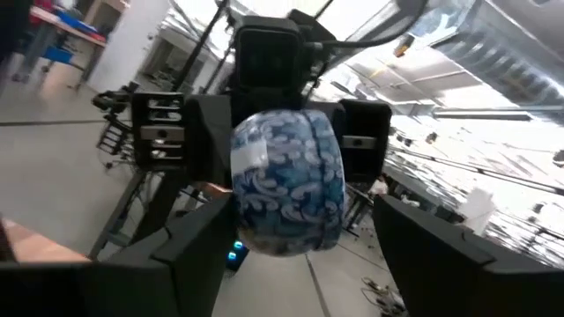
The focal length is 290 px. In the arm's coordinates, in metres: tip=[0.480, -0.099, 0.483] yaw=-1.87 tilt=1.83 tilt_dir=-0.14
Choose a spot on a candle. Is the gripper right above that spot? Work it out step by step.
Candle: pixel (286, 180)
Where the gripper would land: (288, 237)
Offset right in the image ≈ -0.012 m
Offset up in the image ≈ -0.006 m, ignoring height (the point only appears above the landing spot because of the viewpoint)
Image right, in the arm's axes = (cos(yaw), sin(yaw)) = (cos(-1.87), sin(-1.87)) = (-0.295, -0.956)
Image up, in the arm's axes = (-sin(yaw), cos(yaw)) = (0.956, -0.295)
Move = offset right × image right + offset up × image up = -0.012 × (-0.295, -0.956) + (-0.006) × (0.956, -0.295) = (-0.002, 0.013) m
New position = tip + move = (0.480, -0.099) + (-0.002, 0.013) = (0.478, -0.086) m
Length of the move = √((-0.002)² + 0.013²) = 0.013 m
Lined up (within 0.02 m)? 0.013 < 0.02, so yes
